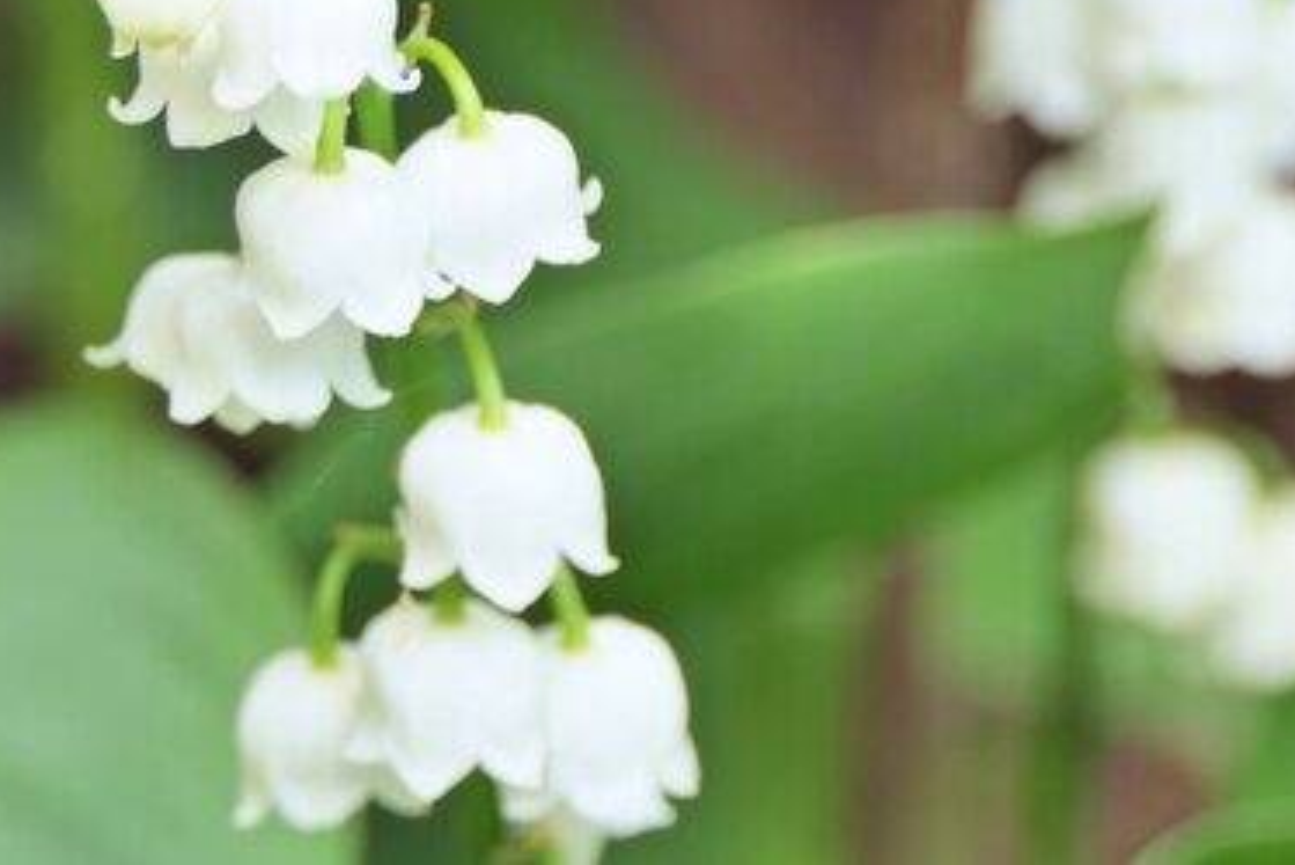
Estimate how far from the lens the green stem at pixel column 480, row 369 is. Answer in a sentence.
The camera is 18.8 cm from the green stem at pixel column 480, row 369.
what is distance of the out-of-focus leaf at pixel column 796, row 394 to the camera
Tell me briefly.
About 24.7 cm.
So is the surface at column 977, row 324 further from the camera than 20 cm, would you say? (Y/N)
Y.
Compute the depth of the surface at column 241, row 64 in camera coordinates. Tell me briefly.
Estimated at 17.9 cm.
